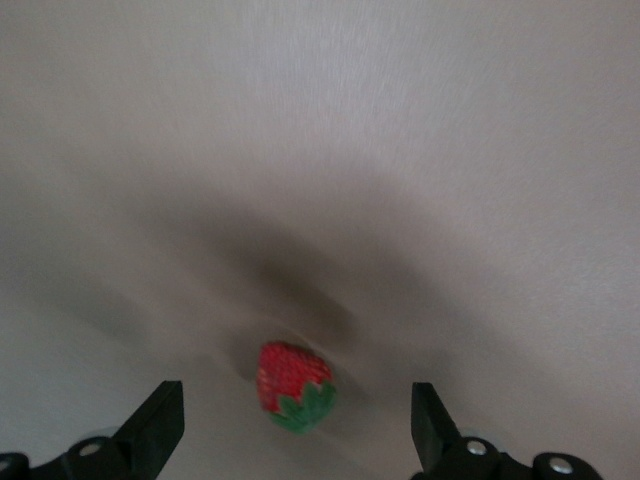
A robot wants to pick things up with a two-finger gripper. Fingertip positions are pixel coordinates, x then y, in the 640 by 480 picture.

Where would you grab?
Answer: [[222, 395], [371, 382]]

